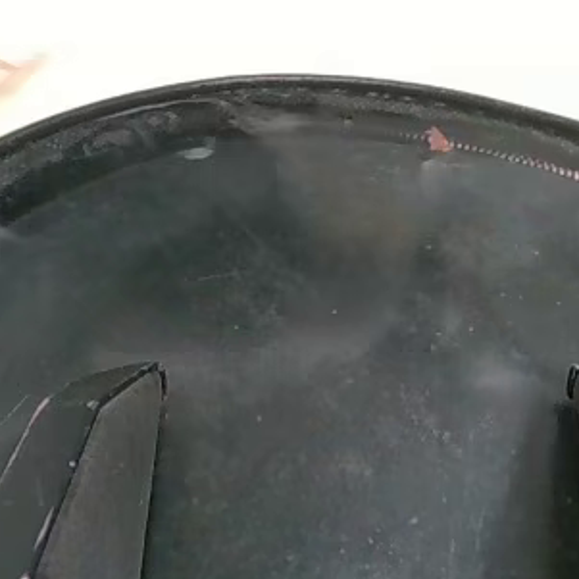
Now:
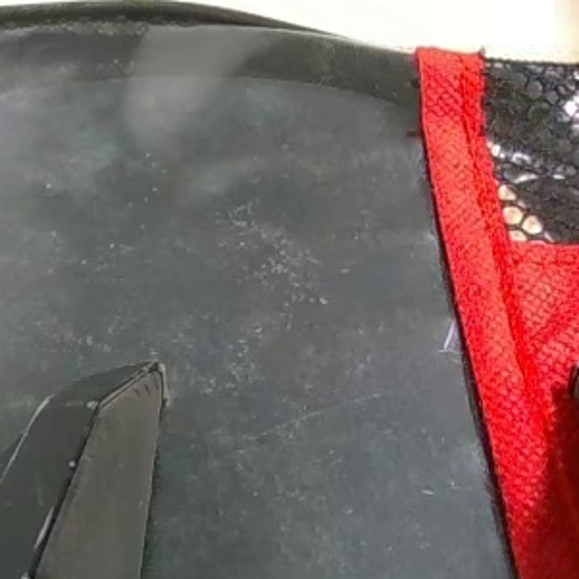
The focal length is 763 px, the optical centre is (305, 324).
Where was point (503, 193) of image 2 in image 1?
out of view
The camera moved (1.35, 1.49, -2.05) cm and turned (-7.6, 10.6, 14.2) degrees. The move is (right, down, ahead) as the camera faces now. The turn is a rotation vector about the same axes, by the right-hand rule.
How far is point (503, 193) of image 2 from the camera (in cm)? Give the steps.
Same point in image 1: out of view, so can't triangulate
Depth ≈ 13.0 cm
